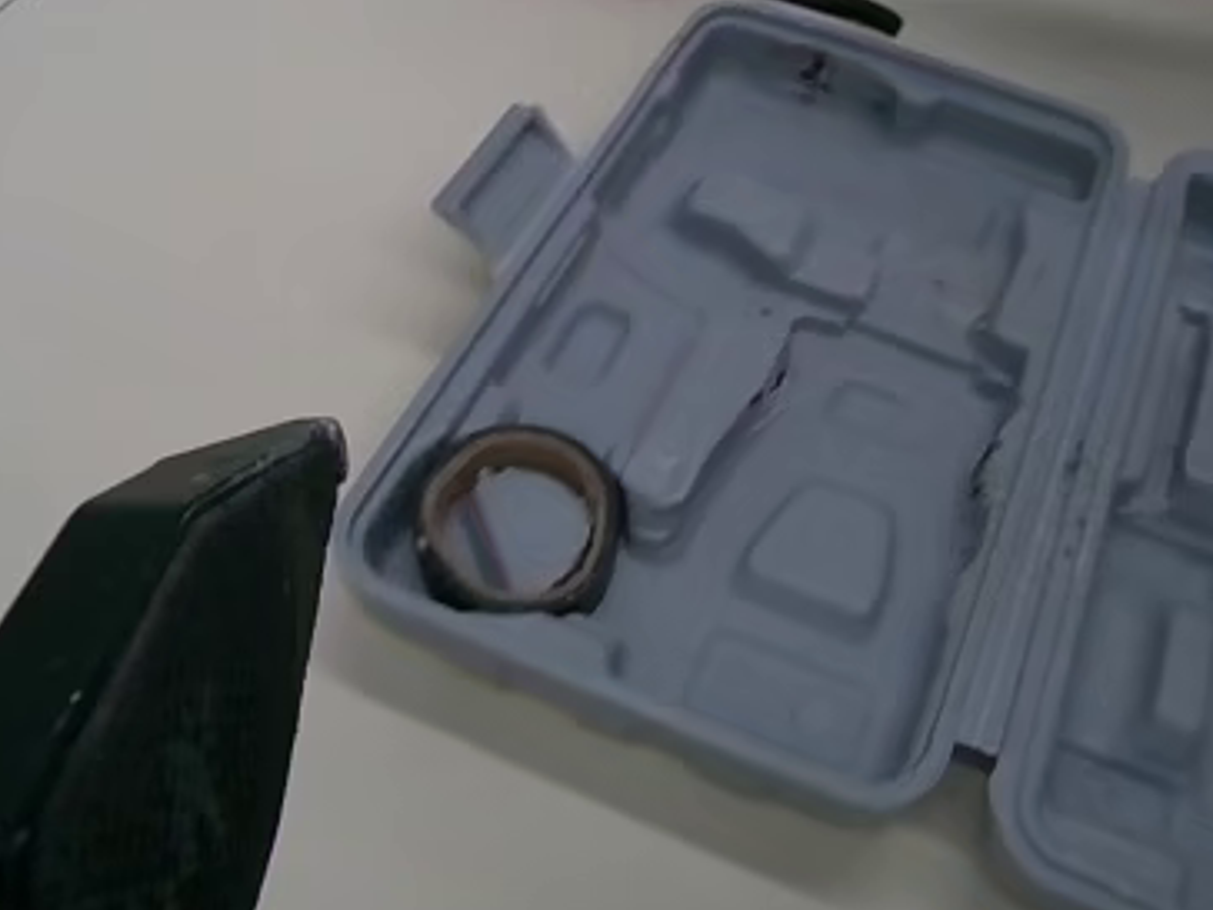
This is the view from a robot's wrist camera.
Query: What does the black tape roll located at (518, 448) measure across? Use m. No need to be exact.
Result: approx. 0.04 m
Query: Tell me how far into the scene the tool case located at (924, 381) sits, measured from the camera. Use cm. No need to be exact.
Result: approx. 30 cm
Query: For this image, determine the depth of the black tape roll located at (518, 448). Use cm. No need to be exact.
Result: approx. 26 cm
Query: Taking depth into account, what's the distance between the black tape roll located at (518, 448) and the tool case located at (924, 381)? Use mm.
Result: approx. 94 mm
